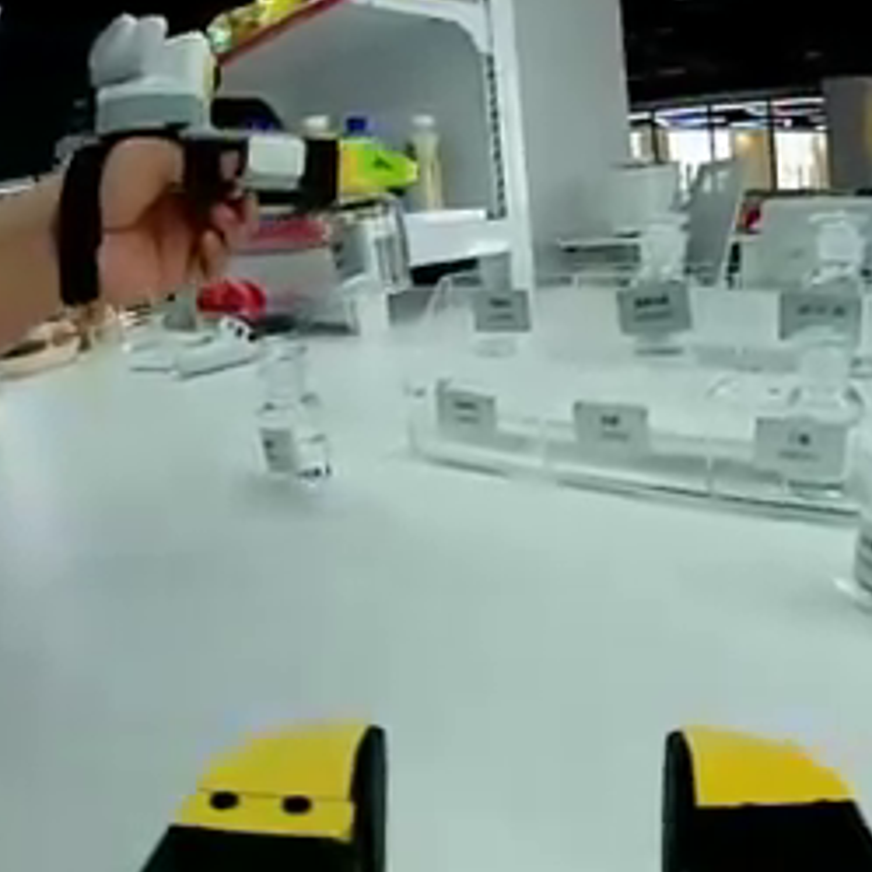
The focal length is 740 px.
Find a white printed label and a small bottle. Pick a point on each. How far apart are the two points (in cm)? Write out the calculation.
White printed label: at (600, 425), depth ≈ 43.3 cm
Small bottle: at (288, 425), depth ≈ 46.7 cm
Difference across the image ≈ 20.0 cm
Depth difference = 46.7 − 43.3 = 3.4 cm
Distance = √(difference across the image² + depth difference²) = √(20.0² + 3.4²) = 20.3 cm
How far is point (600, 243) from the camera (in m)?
2.856
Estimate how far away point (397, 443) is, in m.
0.553
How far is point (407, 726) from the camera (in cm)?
23.4
